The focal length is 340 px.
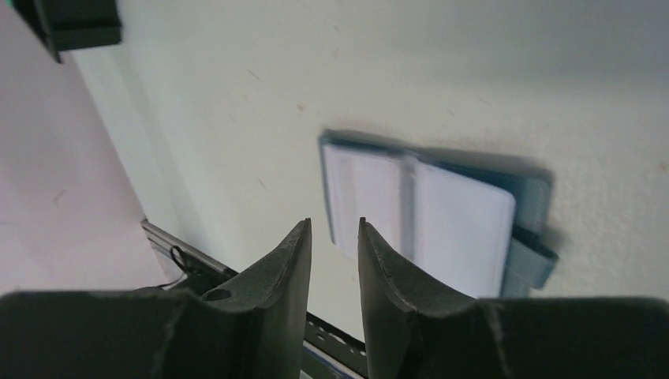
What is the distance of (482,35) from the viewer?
16.2 centimetres

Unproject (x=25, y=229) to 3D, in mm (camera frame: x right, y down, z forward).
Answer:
(-588, 75, 634)

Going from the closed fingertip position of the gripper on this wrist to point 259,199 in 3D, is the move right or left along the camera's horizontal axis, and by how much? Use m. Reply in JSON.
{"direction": "left", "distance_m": 0.083}

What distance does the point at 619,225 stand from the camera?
0.516 feet

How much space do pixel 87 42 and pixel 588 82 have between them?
501 mm

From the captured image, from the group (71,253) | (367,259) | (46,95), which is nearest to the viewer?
(367,259)

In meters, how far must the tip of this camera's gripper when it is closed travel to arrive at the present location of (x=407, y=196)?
0.087

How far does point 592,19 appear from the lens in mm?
134

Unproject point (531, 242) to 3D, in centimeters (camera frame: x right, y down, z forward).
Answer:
(10.5, 2.8, 18.2)

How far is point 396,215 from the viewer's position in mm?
232

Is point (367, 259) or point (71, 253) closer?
point (367, 259)

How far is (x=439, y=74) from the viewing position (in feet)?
0.606

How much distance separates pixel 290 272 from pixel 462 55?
144 millimetres

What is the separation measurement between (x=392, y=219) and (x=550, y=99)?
117mm

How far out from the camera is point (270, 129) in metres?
0.307

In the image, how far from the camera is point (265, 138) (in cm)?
31.8

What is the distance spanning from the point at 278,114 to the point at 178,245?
1.504ft

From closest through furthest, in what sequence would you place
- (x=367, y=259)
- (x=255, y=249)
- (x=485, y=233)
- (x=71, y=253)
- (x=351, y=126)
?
(x=367, y=259) → (x=485, y=233) → (x=351, y=126) → (x=255, y=249) → (x=71, y=253)

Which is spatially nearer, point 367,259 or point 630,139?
point 367,259

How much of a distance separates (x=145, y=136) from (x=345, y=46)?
438 mm

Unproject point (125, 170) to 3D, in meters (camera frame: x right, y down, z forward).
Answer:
(-0.436, -0.040, 0.696)

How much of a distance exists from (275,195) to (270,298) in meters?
0.283

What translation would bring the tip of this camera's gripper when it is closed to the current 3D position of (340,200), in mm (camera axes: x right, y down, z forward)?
(4, -9, 110)

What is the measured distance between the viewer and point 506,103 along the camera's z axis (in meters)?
0.168

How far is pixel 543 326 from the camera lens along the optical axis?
31 mm

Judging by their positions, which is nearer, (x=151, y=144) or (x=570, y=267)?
(x=570, y=267)

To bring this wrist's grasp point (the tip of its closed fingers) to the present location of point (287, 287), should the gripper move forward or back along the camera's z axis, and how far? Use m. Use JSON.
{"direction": "back", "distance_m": 0.071}
